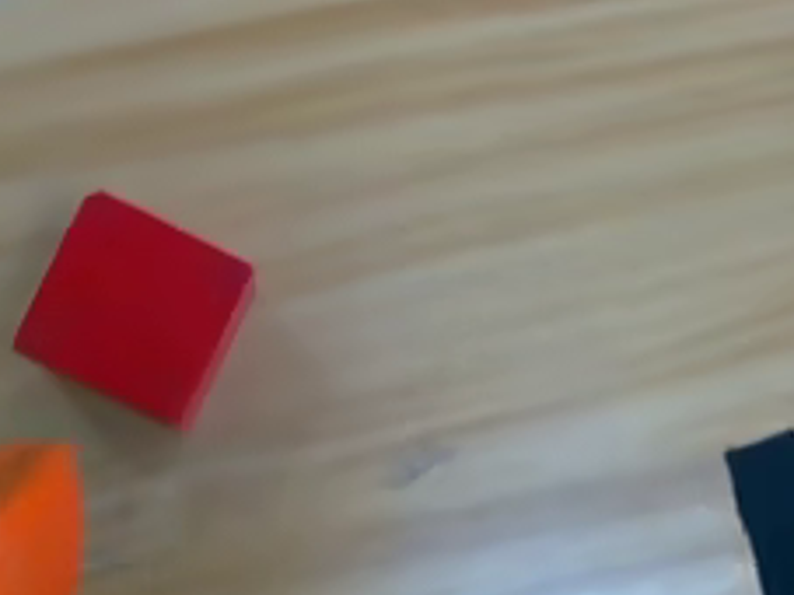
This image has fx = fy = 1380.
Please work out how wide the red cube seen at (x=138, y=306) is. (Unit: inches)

Approximately 1.7in.

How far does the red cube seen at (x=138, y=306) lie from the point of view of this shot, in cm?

Close to 29.7cm.

